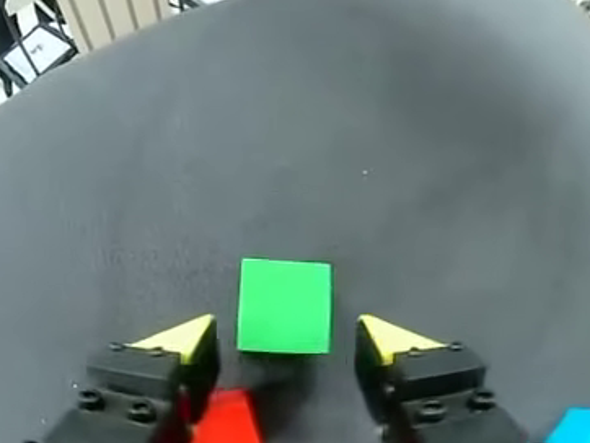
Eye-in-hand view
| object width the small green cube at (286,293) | 1.1 inches |
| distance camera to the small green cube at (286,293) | 4.2 inches |
